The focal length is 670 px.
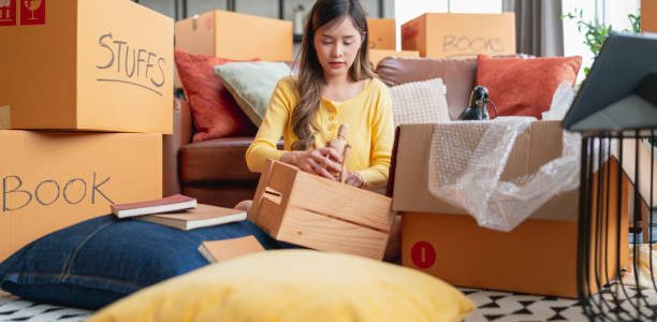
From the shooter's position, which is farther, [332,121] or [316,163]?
[332,121]

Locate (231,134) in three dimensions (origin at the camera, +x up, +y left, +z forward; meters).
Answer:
(0.09, 0.33, 2.30)

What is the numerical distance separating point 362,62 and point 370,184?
15.9 inches

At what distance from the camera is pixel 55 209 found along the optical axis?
5.19 ft

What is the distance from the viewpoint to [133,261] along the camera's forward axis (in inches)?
45.7

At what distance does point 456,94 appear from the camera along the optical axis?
2.39 m

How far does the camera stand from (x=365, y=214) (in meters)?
1.31

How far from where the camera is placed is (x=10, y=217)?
1.52 meters

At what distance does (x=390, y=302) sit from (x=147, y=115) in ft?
3.95

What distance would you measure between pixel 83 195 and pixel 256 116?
72cm

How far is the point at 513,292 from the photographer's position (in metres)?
1.25

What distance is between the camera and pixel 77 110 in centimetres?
155

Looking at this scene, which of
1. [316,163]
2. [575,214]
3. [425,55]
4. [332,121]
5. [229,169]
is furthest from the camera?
[425,55]

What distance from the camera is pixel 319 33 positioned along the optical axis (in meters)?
1.70

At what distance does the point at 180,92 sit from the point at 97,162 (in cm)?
175

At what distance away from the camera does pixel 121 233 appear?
4.06 feet

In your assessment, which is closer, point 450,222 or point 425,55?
point 450,222

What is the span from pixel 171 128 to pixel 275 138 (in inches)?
16.2

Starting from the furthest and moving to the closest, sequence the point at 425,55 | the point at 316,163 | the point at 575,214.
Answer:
1. the point at 425,55
2. the point at 316,163
3. the point at 575,214

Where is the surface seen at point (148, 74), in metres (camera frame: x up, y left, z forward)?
(0.24, 0.49, 1.83)

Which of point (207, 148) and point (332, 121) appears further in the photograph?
point (207, 148)

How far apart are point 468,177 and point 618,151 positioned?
9.6 inches

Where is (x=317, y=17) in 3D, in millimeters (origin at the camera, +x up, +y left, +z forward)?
(365, 29, 1708)
